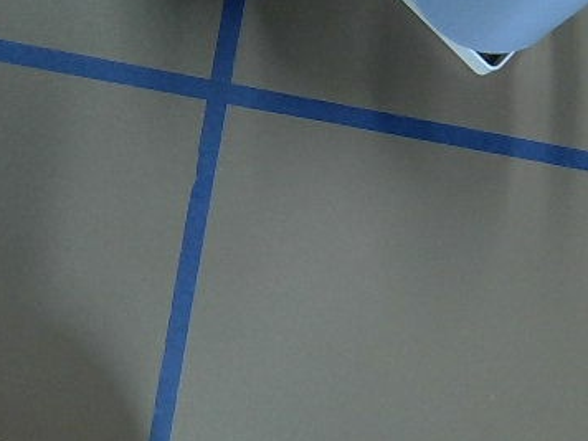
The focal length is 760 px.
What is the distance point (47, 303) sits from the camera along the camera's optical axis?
13.95 inches

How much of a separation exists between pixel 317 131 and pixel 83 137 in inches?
4.43

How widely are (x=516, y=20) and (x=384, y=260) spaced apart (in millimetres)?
133

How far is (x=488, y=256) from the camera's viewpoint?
39.1cm

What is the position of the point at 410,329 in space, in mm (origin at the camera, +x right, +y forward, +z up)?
(58, 384, -55)

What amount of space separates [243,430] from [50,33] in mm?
211

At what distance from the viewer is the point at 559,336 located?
1.303 feet

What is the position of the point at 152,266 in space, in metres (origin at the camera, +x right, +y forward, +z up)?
(-0.068, 0.363, -0.022)

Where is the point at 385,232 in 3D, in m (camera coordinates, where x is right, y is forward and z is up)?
(0.045, 0.382, -0.006)

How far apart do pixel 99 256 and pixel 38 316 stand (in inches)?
1.58

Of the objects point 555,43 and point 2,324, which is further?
point 555,43

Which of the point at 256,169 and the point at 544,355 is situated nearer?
the point at 256,169

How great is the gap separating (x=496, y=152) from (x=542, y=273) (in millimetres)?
66

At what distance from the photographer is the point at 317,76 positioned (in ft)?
1.231

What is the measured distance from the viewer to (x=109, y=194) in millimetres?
359

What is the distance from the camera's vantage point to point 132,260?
36.1 cm

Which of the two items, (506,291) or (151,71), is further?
(506,291)

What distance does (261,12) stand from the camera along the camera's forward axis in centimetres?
37.0

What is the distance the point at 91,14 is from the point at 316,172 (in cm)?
13.0

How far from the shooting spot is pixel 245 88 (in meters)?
0.369

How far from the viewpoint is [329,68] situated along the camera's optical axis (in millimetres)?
376
